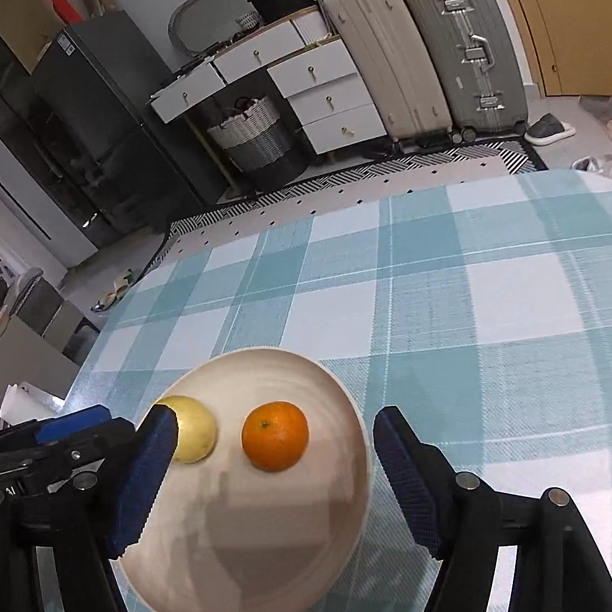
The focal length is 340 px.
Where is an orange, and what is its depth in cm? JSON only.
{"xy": [275, 434], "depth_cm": 18.3}
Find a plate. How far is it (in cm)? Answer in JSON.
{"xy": [259, 582], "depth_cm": 15.5}
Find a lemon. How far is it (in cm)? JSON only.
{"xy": [198, 434], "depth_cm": 22.1}
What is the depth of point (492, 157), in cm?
98.3
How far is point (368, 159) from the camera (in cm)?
140.2
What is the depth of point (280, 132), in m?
1.48
